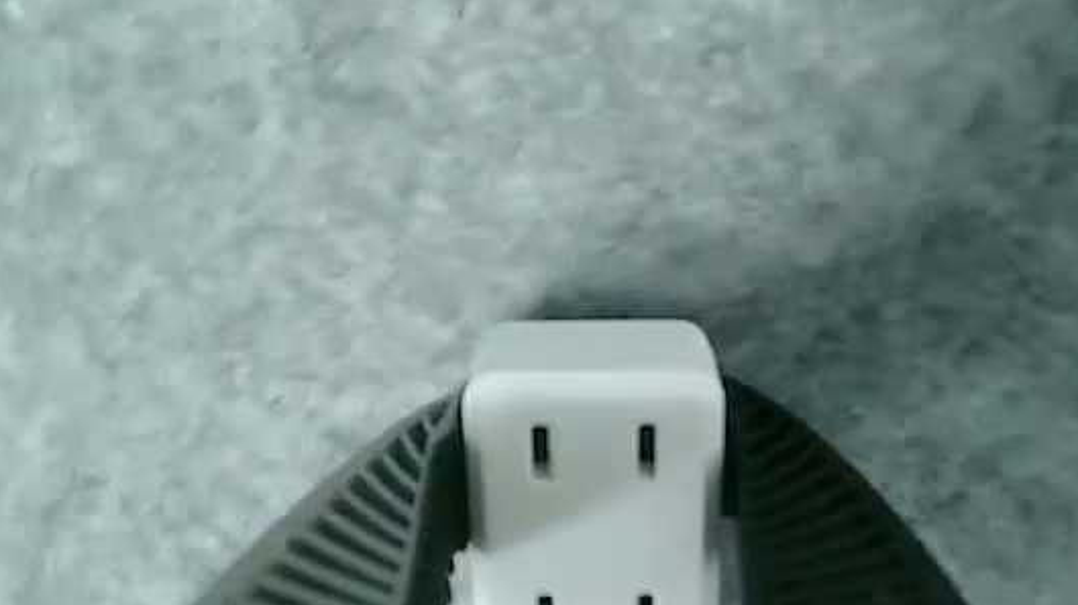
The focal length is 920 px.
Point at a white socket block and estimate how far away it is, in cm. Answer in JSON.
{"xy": [589, 479], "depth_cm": 10.8}
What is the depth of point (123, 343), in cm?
13.3
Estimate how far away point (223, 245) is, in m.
0.129
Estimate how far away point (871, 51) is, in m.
0.116
